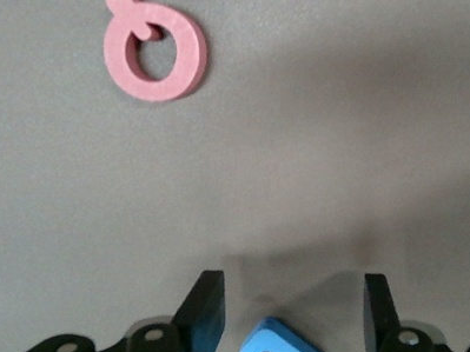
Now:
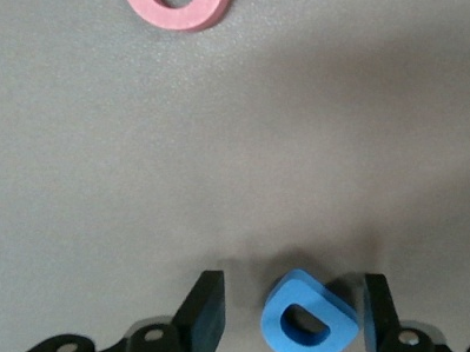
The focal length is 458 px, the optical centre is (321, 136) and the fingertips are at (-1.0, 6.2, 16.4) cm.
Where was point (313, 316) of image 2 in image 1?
out of view
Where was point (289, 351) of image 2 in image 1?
out of view
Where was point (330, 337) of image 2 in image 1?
out of view
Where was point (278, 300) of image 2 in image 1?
[252, 347]
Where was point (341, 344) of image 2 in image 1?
out of view
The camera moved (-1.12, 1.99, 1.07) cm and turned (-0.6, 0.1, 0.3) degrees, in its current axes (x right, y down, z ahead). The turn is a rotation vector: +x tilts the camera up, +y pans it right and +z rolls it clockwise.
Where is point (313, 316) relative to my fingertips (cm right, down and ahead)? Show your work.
Match in image 1: out of view, so can't triangulate
Depth ≈ 16.6 cm
Right of the camera = (x - centre x) · depth / focal length = (313 - 321) · 16.6 / 458 = -0.3 cm
Down from the camera = (y - centre y) · depth / focal length = (316 - 136) · 16.6 / 458 = 6.5 cm
From the fingertips = (right, down, depth) - fingertips = (-0.3, 6.5, 16.6) - (-1.0, 6.2, 16.4) = (0.7, 0.3, 0.2) cm
Is that point where the fingertips would close? yes
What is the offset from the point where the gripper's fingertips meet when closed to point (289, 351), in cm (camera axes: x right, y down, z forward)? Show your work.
Match in image 1: out of view, so can't triangulate
Depth ≈ 16.1 cm
Right of the camera = (x - centre x) · depth / focal length = (289 - 321) · 16.1 / 458 = -1.1 cm
Down from the camera = (y - centre y) · depth / focal length = (351 - 136) · 16.1 / 458 = 7.6 cm
From the fingertips = (right, down, depth) - fingertips = (-1.1, 7.6, 16.1) - (-1.0, 6.2, 16.4) = (-0.1, 1.4, -0.3) cm
Is that point where the fingertips would close? maybe
